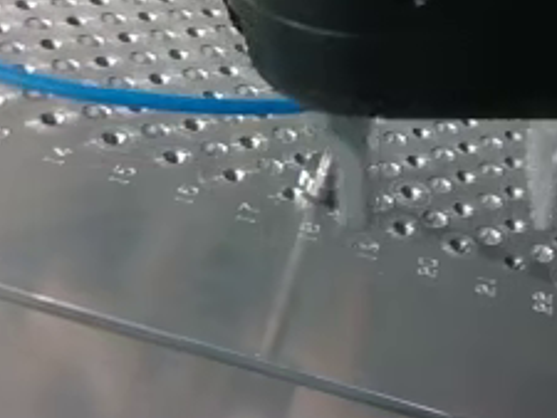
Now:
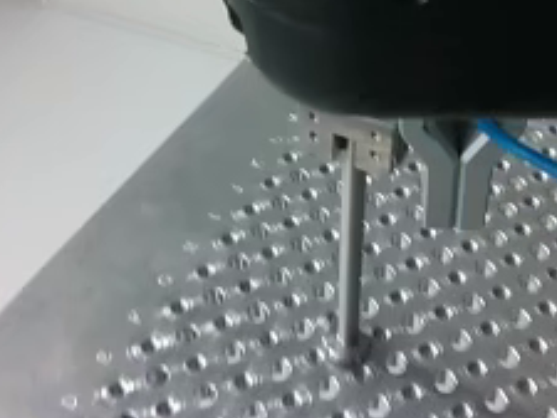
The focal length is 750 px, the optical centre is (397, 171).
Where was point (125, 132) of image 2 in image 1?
out of view
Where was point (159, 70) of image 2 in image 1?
out of view
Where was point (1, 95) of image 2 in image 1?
out of view
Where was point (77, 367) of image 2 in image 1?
out of view
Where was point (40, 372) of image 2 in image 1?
out of view
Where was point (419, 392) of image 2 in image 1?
out of view
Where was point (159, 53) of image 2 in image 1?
out of view
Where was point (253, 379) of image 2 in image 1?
out of view
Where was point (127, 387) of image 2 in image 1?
out of view
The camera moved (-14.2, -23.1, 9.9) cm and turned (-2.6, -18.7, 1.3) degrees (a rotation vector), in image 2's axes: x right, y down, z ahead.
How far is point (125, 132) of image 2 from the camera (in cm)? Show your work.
In image 1: out of view, so can't triangulate
Estimated depth ≈ 141.5 cm
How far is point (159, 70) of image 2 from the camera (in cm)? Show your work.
In image 1: out of view, so can't triangulate
Estimated depth ≈ 155.6 cm
